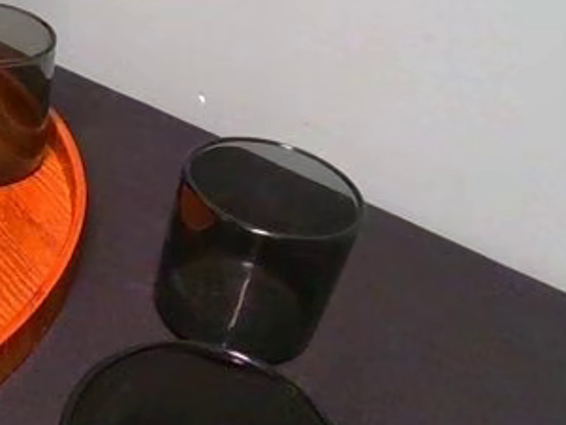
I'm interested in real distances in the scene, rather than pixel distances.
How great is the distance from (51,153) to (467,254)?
0.211 meters

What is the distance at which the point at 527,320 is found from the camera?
351mm

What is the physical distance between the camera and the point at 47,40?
31.3cm

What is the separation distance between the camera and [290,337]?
0.888ft

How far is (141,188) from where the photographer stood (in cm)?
35.5

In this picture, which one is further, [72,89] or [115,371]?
[72,89]

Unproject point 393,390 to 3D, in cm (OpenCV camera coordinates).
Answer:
(4.1, 6.7, 28.4)

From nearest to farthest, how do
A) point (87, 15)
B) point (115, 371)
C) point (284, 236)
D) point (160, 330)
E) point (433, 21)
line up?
point (115, 371)
point (284, 236)
point (160, 330)
point (433, 21)
point (87, 15)

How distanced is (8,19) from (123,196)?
0.095m

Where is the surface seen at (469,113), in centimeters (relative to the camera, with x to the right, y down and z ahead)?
(8.8, -4.7, 37.6)

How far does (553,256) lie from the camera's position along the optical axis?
1.266 feet

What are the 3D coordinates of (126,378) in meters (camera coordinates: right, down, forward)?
(-0.040, 0.042, 0.184)

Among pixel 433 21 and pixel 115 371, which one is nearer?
pixel 115 371

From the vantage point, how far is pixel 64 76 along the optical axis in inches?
17.55

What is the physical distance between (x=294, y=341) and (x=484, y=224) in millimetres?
159

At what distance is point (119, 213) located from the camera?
1.088ft

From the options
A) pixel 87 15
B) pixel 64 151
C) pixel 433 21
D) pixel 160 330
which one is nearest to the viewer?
pixel 160 330

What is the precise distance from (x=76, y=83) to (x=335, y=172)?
21.9cm

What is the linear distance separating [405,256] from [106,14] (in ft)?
0.731

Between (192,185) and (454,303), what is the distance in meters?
0.150

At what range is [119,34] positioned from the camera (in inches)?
17.12

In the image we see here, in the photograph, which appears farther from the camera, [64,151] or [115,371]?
[64,151]

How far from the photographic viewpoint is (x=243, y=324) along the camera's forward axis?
260 mm
